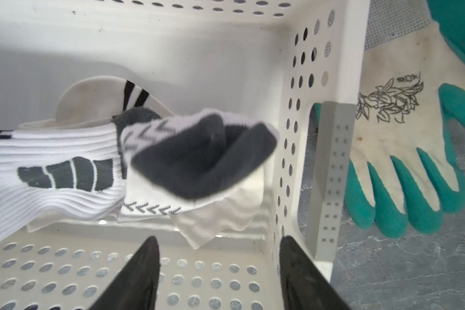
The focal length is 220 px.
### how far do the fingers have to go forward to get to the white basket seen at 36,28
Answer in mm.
Approx. 133 mm

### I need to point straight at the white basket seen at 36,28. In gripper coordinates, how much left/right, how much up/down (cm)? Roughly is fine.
Left: 15 cm, up: 7 cm

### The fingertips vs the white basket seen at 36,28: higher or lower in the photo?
Lower

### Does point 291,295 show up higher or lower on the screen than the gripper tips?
Lower

